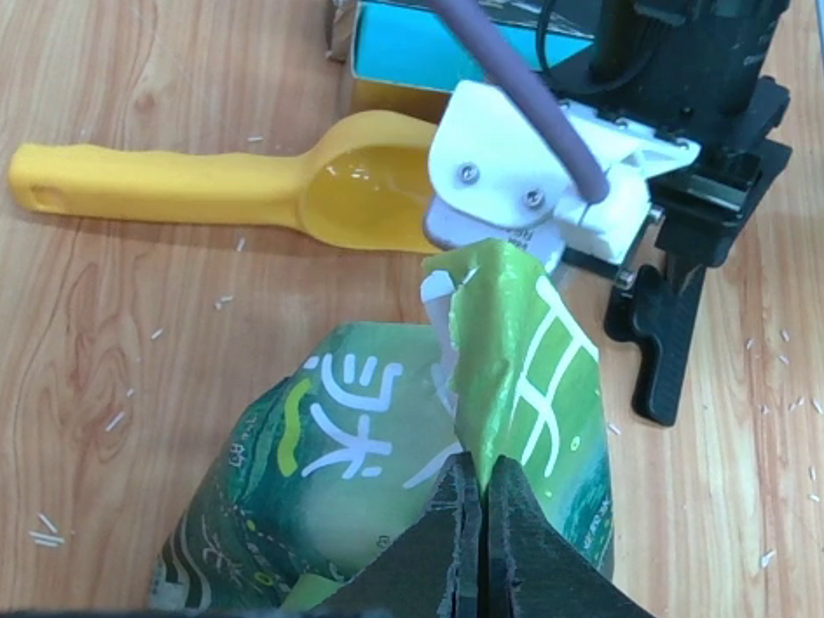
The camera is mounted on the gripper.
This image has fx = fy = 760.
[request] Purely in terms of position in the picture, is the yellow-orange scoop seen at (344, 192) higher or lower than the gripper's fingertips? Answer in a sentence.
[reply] The yellow-orange scoop seen at (344, 192) is higher in the picture.
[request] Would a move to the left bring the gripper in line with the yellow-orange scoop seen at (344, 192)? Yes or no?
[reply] Yes
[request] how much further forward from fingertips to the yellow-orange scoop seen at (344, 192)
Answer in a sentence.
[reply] The forward distance from the fingertips along the tool axis to the yellow-orange scoop seen at (344, 192) is 17.2 centimetres.
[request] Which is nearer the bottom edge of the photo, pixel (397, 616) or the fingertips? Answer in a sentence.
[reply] Pixel (397, 616) is closer to the bottom edge than the fingertips.
